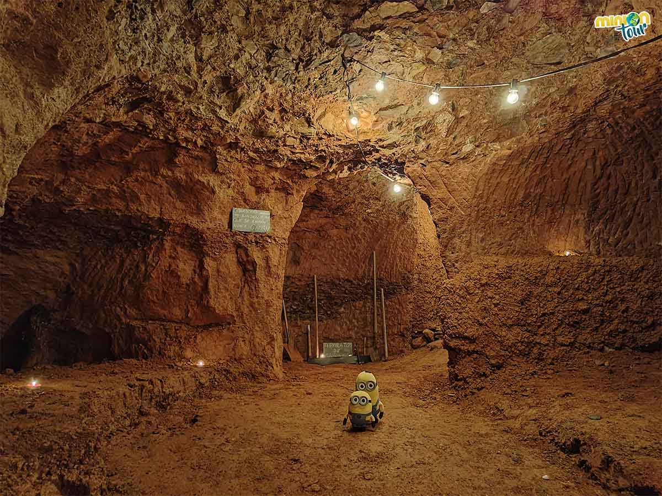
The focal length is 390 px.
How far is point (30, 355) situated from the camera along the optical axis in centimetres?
479

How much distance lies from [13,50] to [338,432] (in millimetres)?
3528

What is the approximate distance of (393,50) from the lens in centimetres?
401

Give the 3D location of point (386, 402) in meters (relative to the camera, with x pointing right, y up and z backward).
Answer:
(0.60, -1.67, -4.27)

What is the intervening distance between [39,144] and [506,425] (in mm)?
4919

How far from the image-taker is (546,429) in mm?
3016

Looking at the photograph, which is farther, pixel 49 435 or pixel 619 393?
pixel 619 393

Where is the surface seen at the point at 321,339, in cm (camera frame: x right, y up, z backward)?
(-18, -182, -783)

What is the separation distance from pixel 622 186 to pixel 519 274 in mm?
1312

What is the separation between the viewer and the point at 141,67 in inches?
136

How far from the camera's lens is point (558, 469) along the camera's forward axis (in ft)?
8.36

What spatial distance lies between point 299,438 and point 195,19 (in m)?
3.79

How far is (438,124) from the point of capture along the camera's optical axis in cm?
464

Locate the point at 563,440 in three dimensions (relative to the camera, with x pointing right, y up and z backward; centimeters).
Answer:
(166, -138, -281)

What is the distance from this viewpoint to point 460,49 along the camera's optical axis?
4016 mm

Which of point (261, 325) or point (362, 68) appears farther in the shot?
point (261, 325)

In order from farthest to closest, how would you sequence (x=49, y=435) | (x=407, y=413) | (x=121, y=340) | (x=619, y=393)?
(x=121, y=340) → (x=407, y=413) → (x=619, y=393) → (x=49, y=435)

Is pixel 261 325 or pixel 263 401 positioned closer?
pixel 263 401

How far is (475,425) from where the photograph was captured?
3416mm

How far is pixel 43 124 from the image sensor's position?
2568 mm

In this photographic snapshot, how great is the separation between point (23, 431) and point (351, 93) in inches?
162

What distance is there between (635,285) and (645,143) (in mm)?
1392

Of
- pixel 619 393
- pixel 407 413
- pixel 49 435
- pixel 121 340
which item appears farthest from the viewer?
pixel 121 340
